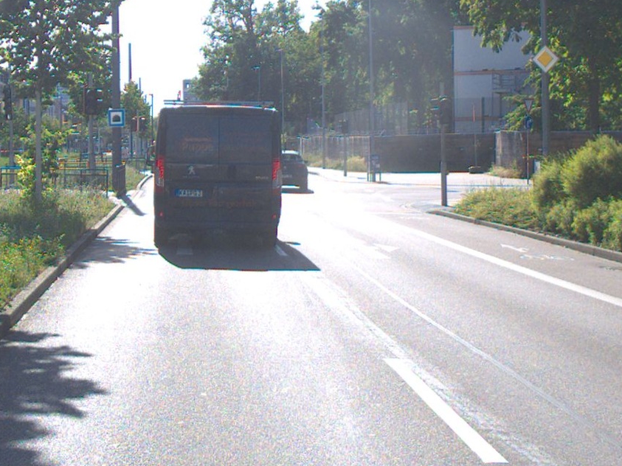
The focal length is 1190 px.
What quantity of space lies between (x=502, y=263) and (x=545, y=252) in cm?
219

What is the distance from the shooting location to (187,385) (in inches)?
309

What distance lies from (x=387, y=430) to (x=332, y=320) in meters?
4.26

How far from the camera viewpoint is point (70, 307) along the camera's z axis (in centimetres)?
1133

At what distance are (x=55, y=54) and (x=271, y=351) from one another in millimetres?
16985

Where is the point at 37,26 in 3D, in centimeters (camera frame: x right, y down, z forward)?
(-590, -423, 2515)

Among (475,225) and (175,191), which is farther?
(475,225)

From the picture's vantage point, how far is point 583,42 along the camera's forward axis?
1080 inches

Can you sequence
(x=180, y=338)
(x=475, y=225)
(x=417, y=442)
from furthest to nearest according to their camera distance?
(x=475, y=225) → (x=180, y=338) → (x=417, y=442)

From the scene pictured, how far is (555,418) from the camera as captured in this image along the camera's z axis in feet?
23.4

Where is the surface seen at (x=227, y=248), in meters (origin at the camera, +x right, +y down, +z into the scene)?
(-1.32, 0.22, 18.72)

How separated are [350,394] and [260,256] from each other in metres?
9.95

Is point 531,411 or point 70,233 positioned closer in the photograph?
point 531,411

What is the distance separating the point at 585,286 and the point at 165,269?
514 cm

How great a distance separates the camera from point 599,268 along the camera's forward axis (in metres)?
16.9

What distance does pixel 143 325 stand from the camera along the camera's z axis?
33.7 feet

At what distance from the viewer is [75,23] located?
962 inches

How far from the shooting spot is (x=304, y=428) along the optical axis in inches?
270

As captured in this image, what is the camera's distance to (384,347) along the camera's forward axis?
9.44 meters

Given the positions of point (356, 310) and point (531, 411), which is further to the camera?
point (356, 310)

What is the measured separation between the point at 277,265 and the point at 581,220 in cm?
727

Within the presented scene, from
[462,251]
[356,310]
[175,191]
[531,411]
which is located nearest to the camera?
[531,411]

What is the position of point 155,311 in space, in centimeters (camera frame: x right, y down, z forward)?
(-147, 71, 1125)
